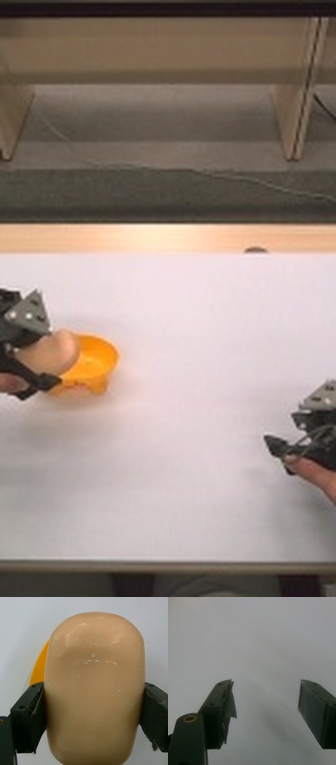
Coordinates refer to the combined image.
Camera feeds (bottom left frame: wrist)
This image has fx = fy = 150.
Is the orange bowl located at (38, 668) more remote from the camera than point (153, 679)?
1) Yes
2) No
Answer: 2
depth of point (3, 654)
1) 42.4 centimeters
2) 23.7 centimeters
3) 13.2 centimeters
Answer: 2
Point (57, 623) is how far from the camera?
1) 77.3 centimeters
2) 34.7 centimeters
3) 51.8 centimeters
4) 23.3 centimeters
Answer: 4
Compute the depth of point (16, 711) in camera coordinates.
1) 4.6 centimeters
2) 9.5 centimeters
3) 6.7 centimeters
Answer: 3
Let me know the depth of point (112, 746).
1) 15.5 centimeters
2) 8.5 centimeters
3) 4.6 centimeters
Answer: 2
